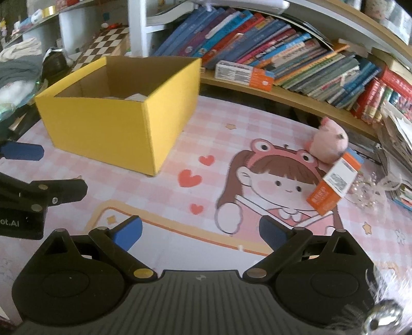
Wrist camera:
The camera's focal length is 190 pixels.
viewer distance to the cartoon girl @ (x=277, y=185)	28.2 cm
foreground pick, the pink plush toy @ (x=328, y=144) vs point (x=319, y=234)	Point (x=319, y=234)
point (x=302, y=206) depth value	25.7 cm
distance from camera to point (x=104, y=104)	20.0 cm
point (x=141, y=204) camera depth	24.6 cm
